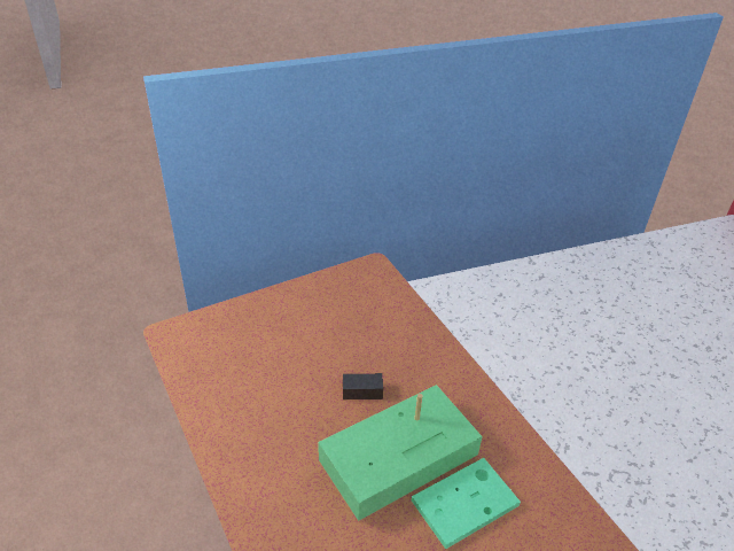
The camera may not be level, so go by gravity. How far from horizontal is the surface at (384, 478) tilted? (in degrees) approx. 0°
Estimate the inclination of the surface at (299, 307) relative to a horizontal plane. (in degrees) approx. 0°
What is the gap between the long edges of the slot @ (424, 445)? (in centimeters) approx. 1.1 cm
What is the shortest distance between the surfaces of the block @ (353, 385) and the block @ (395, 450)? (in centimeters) approx. 4.0 cm
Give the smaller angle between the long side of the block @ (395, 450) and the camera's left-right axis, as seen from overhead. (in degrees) approx. 32°
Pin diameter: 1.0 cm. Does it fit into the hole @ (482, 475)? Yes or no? yes
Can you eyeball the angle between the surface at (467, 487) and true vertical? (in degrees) approx. 89°
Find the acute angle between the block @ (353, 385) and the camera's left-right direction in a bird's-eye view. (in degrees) approx. 2°
